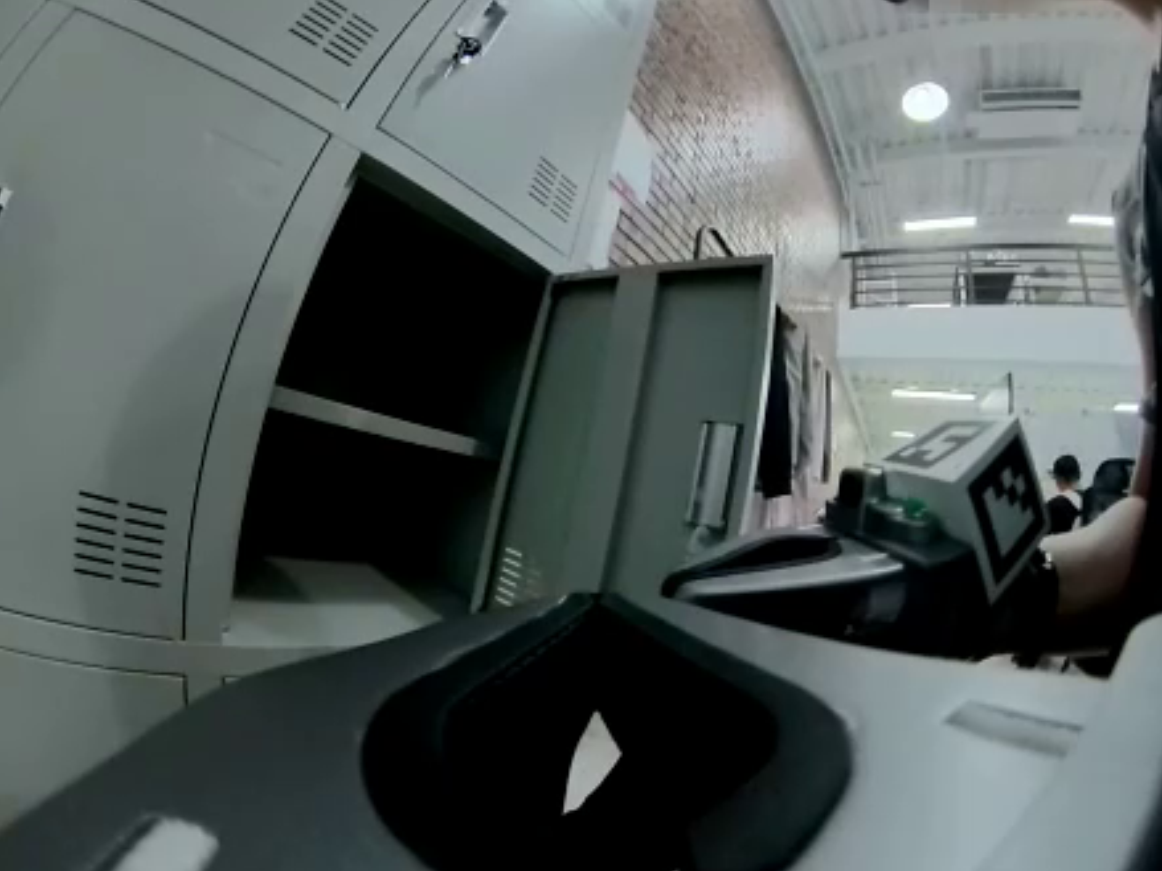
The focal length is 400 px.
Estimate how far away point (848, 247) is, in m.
4.485
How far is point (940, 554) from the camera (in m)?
0.138
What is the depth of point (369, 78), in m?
0.272
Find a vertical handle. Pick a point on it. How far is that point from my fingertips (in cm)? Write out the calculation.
Where the fingertips would meet: at (639, 595), depth ~ 11.0 cm
Vertical handle: at (713, 461), depth ~ 33.3 cm
Forward = object depth - fingertip depth = 33.3 - 11.0 = 22.3 cm
Right of the fingertips ~ 7.8 cm
Down from the fingertips ~ -1.1 cm
Distance = sqrt(forward**2 + right**2 + down**2) = sqrt(22.3**2 + 7.8**2 + (-1.1)**2) = 23.7 cm
